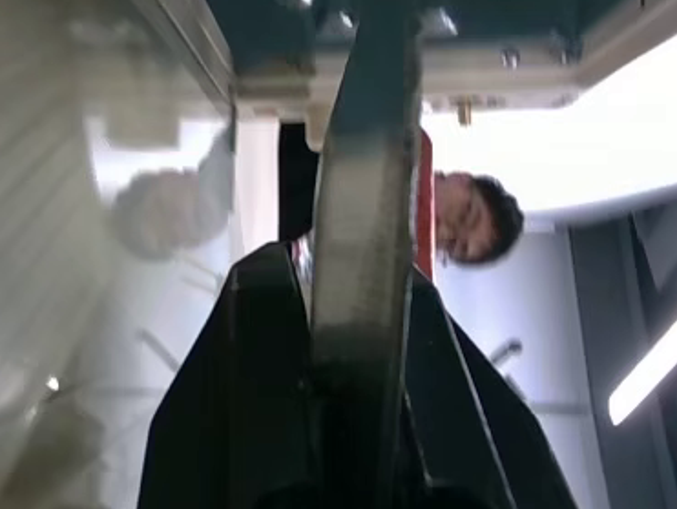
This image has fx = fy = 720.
Of point [249, 382] and point [526, 88], the lower depth value goes to point [249, 382].
Of the two, point [79, 449] and point [572, 11], the one nearest the camera is point [79, 449].
Of the two, point [314, 380] and point [33, 467], the farther is point [33, 467].
